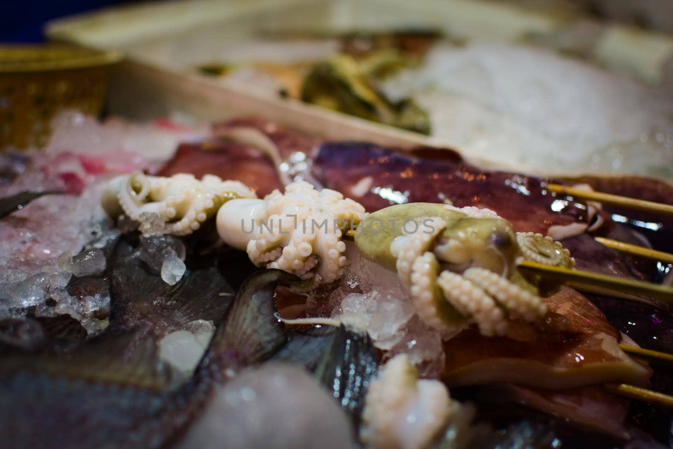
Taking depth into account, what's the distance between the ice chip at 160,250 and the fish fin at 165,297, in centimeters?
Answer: 2.0 centimeters
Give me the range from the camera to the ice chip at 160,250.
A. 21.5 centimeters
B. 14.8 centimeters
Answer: A. 21.5 centimeters
